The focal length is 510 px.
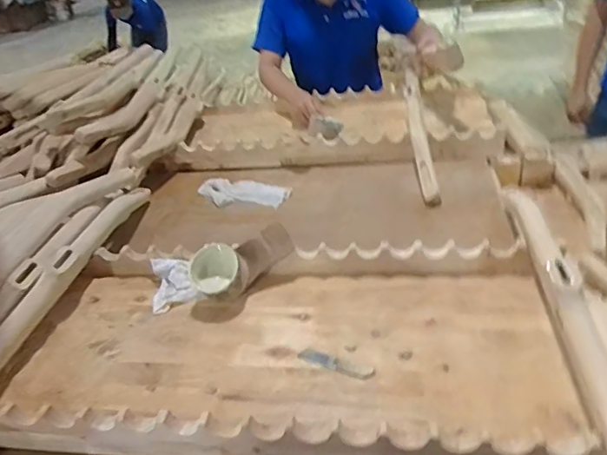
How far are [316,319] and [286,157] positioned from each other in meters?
0.57

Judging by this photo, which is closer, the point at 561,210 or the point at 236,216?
the point at 236,216

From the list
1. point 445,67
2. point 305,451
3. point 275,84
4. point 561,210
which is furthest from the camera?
point 275,84

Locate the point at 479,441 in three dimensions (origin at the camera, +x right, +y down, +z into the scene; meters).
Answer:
(0.176, 0.214, 0.511)

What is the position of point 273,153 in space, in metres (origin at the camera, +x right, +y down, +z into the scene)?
(-0.074, -0.180, 1.228)

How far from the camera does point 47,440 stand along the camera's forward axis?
602mm

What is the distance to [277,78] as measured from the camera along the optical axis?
1.45 m

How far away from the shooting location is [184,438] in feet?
1.86

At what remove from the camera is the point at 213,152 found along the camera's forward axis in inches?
49.04

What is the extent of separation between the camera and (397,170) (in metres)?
1.12

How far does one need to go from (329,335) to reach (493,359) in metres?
0.22

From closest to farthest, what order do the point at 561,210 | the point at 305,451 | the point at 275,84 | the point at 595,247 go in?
the point at 305,451 < the point at 595,247 < the point at 561,210 < the point at 275,84

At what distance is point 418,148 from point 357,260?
1.252ft

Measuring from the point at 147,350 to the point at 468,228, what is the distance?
0.62m

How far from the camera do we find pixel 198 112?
1444 millimetres

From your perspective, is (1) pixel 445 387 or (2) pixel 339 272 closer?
(1) pixel 445 387

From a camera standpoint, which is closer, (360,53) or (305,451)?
(305,451)

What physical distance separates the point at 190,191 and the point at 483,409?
798 millimetres

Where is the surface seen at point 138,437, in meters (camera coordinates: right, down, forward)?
(-0.191, 0.242, 0.581)

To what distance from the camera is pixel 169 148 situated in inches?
47.93

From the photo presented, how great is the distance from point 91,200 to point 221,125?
612 mm

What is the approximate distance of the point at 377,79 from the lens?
1569 millimetres

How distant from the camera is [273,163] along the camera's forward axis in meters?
1.23
